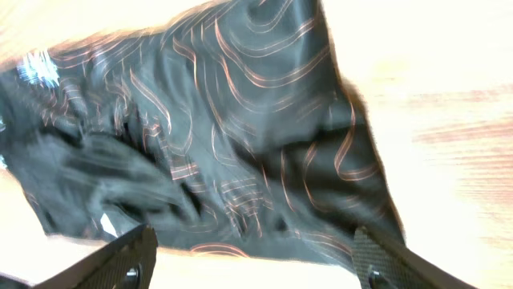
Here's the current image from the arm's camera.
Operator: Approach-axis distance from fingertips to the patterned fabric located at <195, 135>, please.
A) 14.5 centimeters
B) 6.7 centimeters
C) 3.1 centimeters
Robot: A) 14.5 centimeters
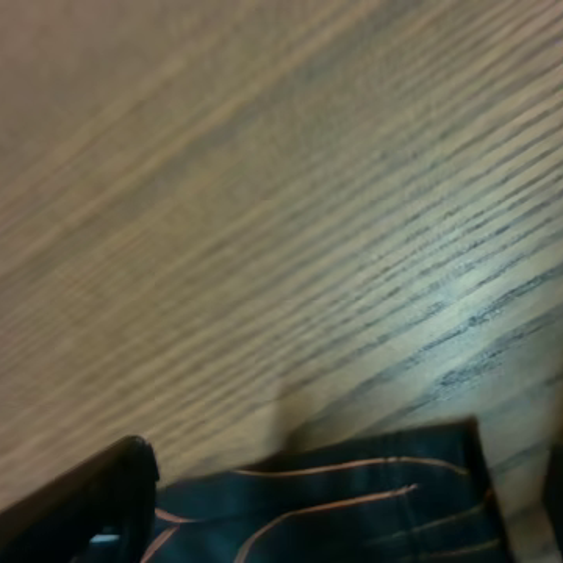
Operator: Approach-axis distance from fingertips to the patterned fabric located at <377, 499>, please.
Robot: 2.0 centimeters
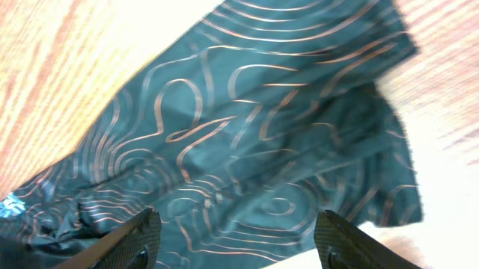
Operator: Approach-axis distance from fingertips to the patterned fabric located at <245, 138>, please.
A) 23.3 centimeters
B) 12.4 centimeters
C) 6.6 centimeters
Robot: B) 12.4 centimeters
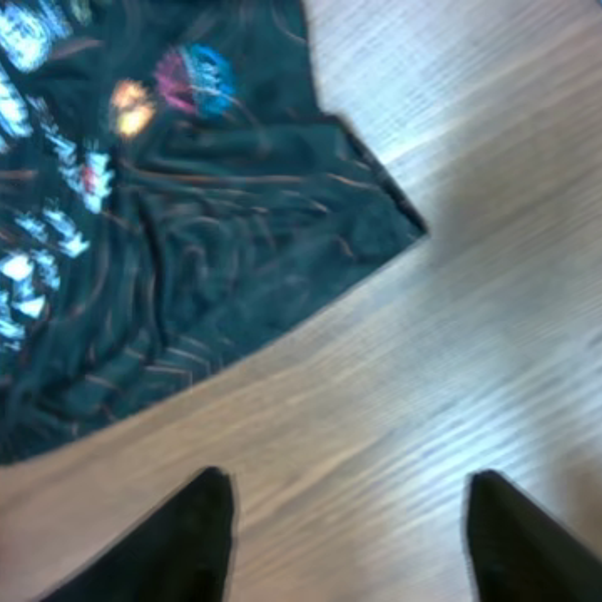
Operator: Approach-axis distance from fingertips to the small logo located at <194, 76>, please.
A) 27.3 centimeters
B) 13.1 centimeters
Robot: A) 27.3 centimeters
